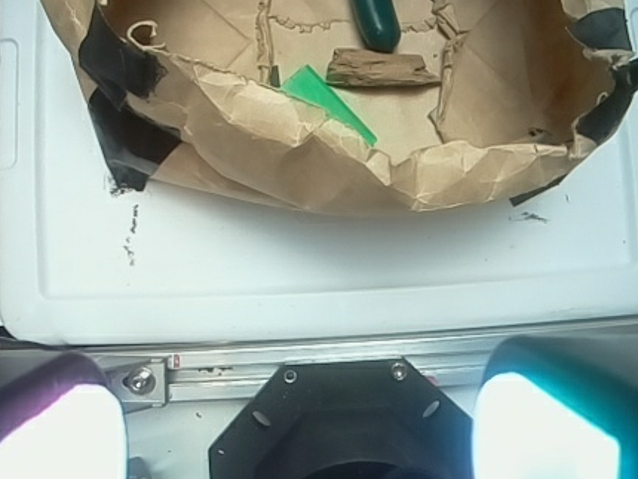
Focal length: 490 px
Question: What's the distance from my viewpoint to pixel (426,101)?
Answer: ~29.3 centimetres

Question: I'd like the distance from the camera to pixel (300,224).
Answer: ~29.8 centimetres

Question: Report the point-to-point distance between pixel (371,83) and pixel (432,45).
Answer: ~4.8 centimetres

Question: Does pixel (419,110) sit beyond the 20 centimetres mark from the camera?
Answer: Yep

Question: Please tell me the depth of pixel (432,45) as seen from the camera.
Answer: ~29.6 centimetres

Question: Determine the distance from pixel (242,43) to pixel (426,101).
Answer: ~11.7 centimetres

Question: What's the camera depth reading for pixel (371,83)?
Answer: ~28.5 centimetres

